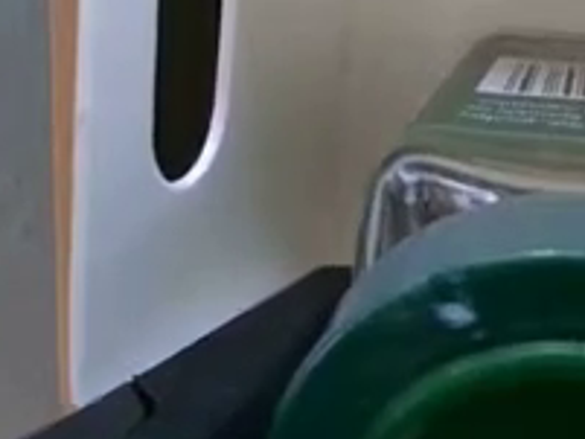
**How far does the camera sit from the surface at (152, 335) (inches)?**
4.5 inches

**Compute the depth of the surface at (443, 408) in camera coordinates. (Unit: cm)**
6.2 centimeters

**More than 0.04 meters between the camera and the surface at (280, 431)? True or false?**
True

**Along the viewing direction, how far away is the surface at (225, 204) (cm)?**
12.7 centimeters

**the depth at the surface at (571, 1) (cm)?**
15.0 centimeters

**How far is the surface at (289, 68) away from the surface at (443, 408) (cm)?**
10.5 centimeters

